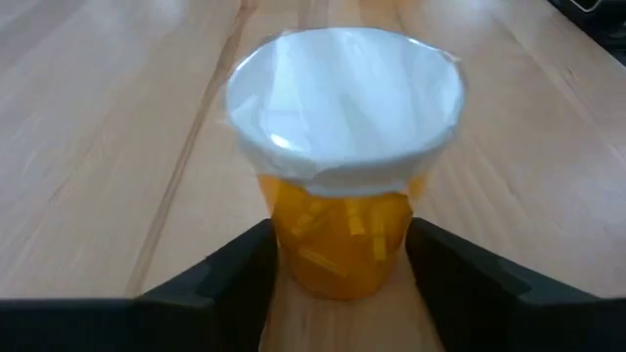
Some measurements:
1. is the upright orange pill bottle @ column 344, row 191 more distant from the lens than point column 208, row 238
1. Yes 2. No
2
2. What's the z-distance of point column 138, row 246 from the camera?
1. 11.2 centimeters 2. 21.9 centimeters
1
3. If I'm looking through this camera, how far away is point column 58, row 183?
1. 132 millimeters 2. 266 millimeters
1
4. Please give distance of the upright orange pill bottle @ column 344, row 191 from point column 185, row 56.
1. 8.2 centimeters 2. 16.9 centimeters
2
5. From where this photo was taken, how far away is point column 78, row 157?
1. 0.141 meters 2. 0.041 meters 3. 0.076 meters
1
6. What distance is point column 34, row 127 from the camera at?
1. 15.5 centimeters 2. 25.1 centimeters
1
